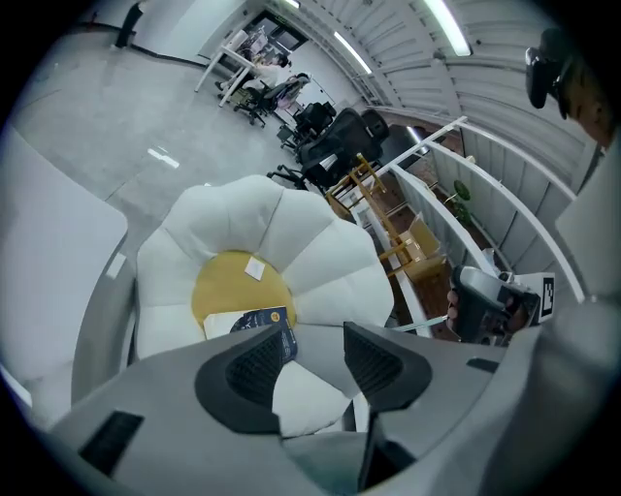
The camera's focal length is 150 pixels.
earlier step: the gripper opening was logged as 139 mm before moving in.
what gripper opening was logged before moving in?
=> the gripper opening was logged as 139 mm.
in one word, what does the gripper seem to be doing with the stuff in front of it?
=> grasping
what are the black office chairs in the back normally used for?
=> they're for sitting on, usually while working at a desk.
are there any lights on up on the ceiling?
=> yes, there are
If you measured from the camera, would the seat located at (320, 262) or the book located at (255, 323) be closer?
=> the book
